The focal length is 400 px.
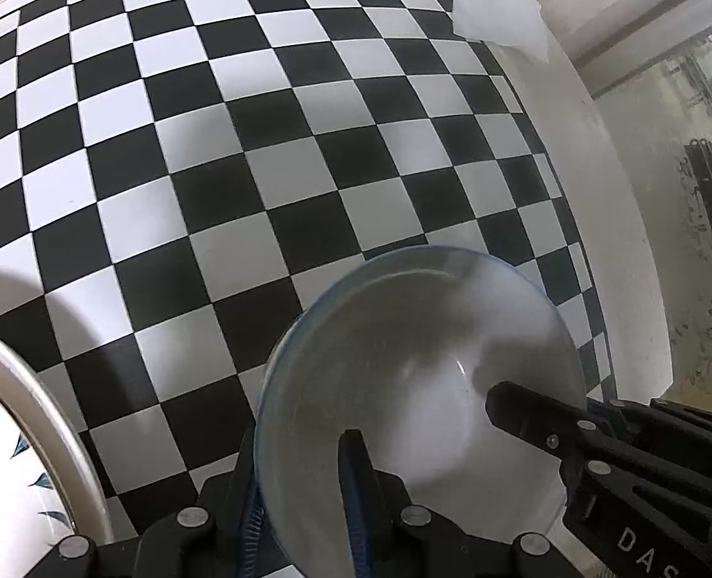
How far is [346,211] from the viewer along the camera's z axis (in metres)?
0.223

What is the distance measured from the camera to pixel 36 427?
4.38 inches

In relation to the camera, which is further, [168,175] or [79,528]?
[168,175]

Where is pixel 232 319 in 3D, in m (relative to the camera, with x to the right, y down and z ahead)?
(-0.062, 0.015, 0.193)

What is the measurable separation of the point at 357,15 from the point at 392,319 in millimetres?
248

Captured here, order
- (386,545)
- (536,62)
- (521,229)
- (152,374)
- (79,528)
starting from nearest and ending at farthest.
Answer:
(386,545) → (79,528) → (152,374) → (521,229) → (536,62)

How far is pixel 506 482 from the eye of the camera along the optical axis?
0.142 m

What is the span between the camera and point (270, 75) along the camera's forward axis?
0.222 m

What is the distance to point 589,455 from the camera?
0.099 m

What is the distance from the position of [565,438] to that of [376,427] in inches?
3.01

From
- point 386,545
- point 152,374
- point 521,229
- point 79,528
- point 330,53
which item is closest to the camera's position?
point 386,545

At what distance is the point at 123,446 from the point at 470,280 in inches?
7.10

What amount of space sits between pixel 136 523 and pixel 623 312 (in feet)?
1.334

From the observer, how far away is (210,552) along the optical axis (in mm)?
63

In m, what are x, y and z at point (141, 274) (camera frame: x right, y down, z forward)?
(-0.108, -0.010, 0.181)

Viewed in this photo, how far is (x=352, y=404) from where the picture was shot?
0.153m

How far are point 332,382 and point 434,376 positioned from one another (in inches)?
1.71

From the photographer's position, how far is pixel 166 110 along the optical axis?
7.77 inches

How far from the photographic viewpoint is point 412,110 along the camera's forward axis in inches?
9.92

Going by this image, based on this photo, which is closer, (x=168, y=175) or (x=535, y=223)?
(x=168, y=175)

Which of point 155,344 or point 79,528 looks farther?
point 155,344

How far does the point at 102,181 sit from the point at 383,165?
0.164 m

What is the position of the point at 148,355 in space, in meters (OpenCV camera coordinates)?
(-0.103, 0.032, 0.176)
